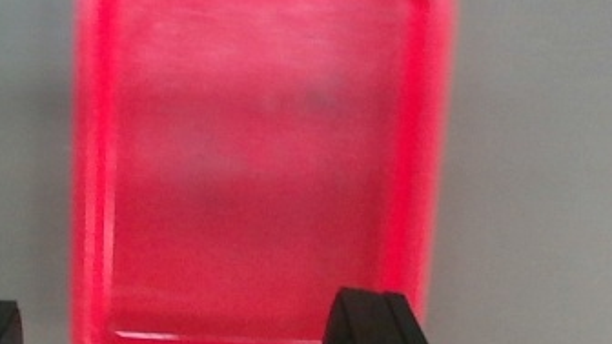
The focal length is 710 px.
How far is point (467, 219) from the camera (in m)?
0.550
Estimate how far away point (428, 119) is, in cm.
51.1
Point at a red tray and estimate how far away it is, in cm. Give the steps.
Location: (261, 88)
Edge pixels: (75, 158), (435, 178)
Size in the image = √((435 - 75)² + (178 - 158)²) = 361 px
Physical size ≈ 26.4 cm
Depth = focal length × physical size / size in the image = 710 × 26.4 / 361 = 51.9 cm
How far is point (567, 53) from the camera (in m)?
0.530
